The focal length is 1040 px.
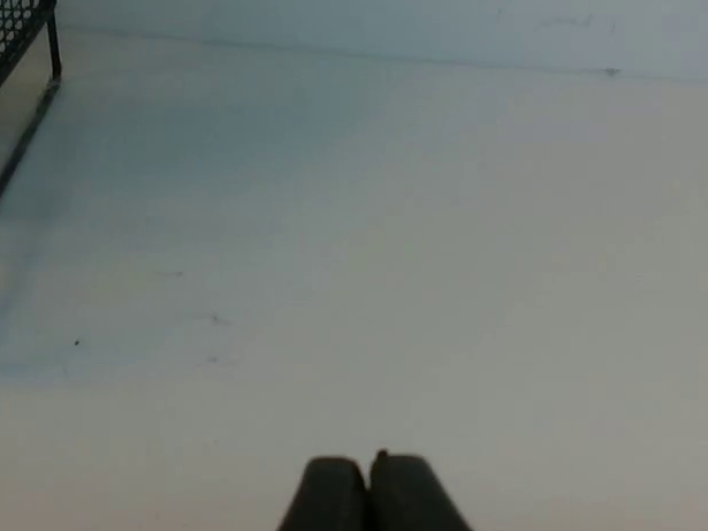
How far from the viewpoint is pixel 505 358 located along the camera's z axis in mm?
397

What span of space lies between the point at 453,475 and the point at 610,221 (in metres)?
0.193

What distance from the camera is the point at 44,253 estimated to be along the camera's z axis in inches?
16.66

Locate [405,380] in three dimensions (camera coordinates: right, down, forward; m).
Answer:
(0.019, 0.042, 0.380)

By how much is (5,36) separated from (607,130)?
0.315 meters

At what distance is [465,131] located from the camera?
21.77 inches

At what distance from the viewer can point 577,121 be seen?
577 mm

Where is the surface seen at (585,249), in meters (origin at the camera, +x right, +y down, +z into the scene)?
(0.103, -0.007, 0.468)

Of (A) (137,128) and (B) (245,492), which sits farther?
(A) (137,128)

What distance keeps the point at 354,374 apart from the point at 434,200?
0.137m

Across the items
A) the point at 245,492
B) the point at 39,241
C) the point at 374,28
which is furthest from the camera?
the point at 374,28

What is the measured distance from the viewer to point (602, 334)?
1.364 ft

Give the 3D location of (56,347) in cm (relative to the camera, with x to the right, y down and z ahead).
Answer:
(-10.7, 3.0, 37.5)

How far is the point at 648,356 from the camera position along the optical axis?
407 millimetres

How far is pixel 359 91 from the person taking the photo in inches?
22.92

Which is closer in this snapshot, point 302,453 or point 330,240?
point 302,453

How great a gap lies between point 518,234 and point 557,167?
0.074 m

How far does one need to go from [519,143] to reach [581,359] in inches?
7.02

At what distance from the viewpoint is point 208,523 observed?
0.315 m

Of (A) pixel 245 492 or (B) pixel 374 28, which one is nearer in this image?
(A) pixel 245 492

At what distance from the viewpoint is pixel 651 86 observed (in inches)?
24.72

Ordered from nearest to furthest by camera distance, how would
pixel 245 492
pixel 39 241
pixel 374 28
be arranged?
pixel 245 492 → pixel 39 241 → pixel 374 28

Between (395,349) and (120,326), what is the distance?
10.4 centimetres
